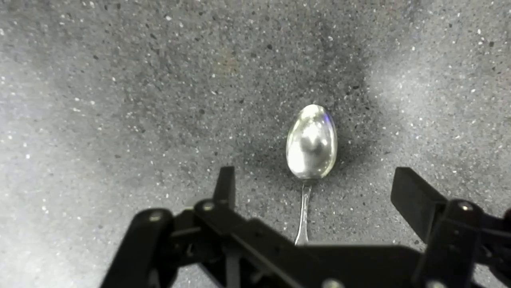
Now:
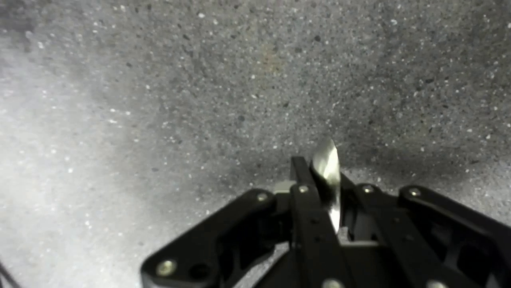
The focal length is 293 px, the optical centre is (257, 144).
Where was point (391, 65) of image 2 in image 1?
[327, 73]
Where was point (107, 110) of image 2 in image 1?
[70, 99]
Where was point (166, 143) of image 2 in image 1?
[129, 131]
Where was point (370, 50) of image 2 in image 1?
[312, 60]
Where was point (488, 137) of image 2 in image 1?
[397, 133]
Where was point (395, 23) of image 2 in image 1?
[331, 39]
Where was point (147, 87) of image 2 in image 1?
[113, 79]
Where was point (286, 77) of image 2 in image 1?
[242, 77]
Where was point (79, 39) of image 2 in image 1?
[44, 29]
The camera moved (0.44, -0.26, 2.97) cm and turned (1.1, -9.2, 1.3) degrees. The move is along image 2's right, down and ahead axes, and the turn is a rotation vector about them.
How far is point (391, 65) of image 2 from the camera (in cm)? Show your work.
Same point in image 1: (327, 73)
Lens distortion: small
Corrected for the turn = (327, 73) rotated by (-1.1, 9.2, -1.3) degrees = (377, 73)
Disparity in x = 377 − 391 = -14 px
Pixels from centre = 377 − 257 = 120 px
Depth = (focal length × move right − pixels from centre × move ahead) / disparity = (293 × 0.44 − 120 × 2.97) / (-14) = (128.92 − 356.4) / (-14) = -227.48 / (-14) = 16.2 cm
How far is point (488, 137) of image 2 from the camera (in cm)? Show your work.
Same point in image 1: (397, 133)
Lens distortion: small
Corrected for the turn = (397, 133) rotated by (-1.1, 9.2, -1.3) degrees = (460, 134)
Disparity in x = 460 − 488 = -28 px
Pixels from centre = 460 − 257 = 203 px
Depth = (focal length × move right − pixels from centre × move ahead) / disparity = (293 × 0.44 − 203 × 2.97) / (-28) = (128.92 − 602.91) / (-28) = -473.99 / (-28) = 16.9 cm
